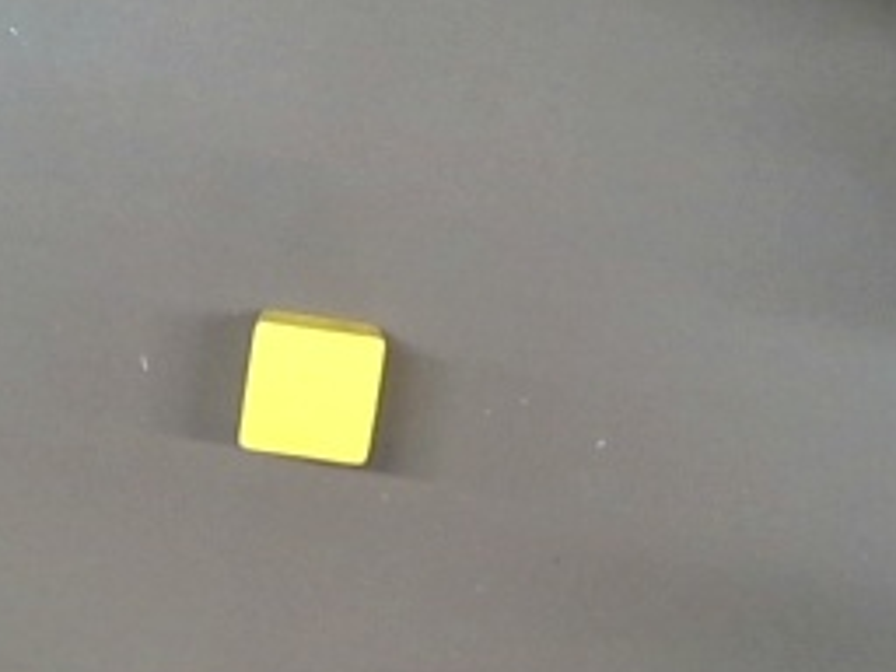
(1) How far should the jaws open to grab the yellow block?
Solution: I'd estimate 1.9 inches.
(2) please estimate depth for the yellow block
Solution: Around 20.4 inches.
